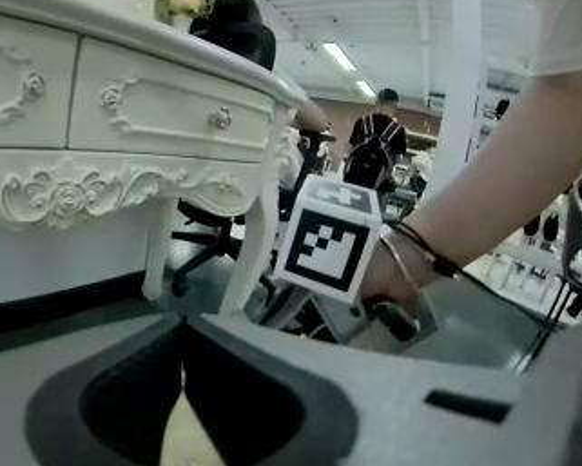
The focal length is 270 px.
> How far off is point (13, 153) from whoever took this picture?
5.9 in
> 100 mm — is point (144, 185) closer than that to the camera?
no
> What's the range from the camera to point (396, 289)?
9.7 in
